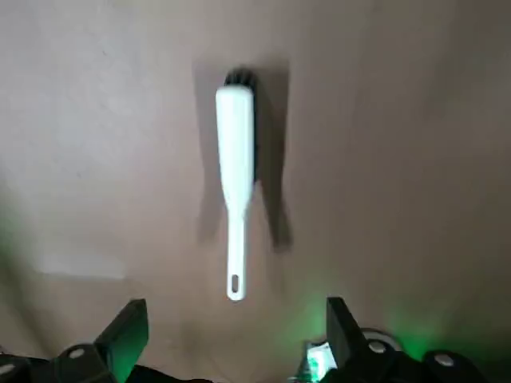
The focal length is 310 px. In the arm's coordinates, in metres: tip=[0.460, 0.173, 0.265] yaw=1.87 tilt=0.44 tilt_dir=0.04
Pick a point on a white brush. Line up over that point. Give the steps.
White brush: at (235, 96)
Going straight down, the gripper lands at: (275, 127)
Offset right in the picture ≈ -0.038 m
Offset up in the picture ≈ 0.049 m
Picture right, in the arm's axes = (cos(yaw), sin(yaw)) = (cos(1.87), sin(1.87)) = (-0.295, 0.956)
Picture up, in the arm's axes = (-sin(yaw), cos(yaw)) = (-0.956, -0.295)
Move = offset right × picture right + offset up × picture up = -0.038 × (-0.295, 0.956) + 0.049 × (-0.956, -0.295) = (-0.036, -0.051) m
Target = tip + move = (0.460, 0.173) + (-0.036, -0.051) = (0.424, 0.122) m
Length of the move = √((-0.036)² + (-0.051)²) = 0.062 m
Lined up to begin with (within 0.02 m)? 0.062 ≥ 0.02, so no
